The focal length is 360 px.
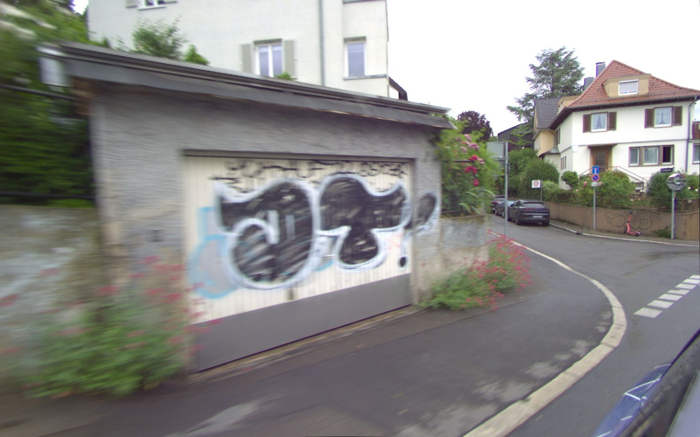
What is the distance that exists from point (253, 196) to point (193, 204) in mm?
641

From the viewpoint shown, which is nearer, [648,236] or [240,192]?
[240,192]

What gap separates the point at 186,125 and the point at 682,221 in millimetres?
23099

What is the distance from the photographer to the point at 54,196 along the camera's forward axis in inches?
124

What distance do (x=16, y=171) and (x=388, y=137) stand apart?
3.98 m

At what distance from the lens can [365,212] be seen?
508 cm

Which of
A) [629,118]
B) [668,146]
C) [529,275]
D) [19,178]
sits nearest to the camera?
[19,178]

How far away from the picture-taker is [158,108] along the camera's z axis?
10.8ft

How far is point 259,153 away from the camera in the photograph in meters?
4.10

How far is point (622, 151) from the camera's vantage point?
93.3 ft

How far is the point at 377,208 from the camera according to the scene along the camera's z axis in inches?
208

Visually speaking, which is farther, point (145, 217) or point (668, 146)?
point (668, 146)

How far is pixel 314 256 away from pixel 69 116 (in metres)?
2.83

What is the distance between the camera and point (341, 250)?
4846 millimetres

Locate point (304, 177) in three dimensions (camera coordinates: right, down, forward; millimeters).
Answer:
(-503, -438, 4479)

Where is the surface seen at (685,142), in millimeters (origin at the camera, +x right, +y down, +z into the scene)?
(25293, -5122, 26932)

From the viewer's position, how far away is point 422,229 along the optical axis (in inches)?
223

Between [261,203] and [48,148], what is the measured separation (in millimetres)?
1925

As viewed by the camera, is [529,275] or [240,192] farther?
[529,275]

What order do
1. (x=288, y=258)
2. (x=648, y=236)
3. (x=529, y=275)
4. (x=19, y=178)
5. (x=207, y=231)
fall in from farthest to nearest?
(x=648, y=236), (x=529, y=275), (x=288, y=258), (x=207, y=231), (x=19, y=178)

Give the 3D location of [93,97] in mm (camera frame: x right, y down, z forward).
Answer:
(-2089, -932, 3001)

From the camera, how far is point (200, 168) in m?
3.71

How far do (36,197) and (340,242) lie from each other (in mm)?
3121
